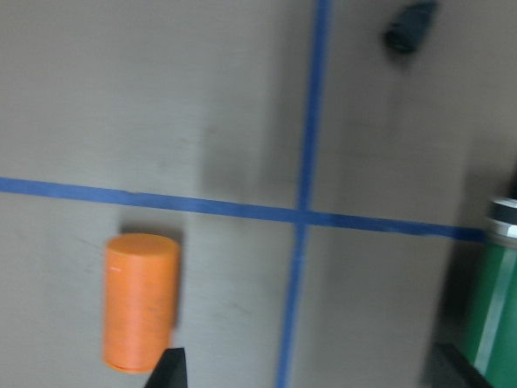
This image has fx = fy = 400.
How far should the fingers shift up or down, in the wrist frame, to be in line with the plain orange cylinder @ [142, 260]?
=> 1.7 centimeters up
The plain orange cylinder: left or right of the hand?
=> left
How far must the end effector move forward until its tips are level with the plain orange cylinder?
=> 8.9 centimeters
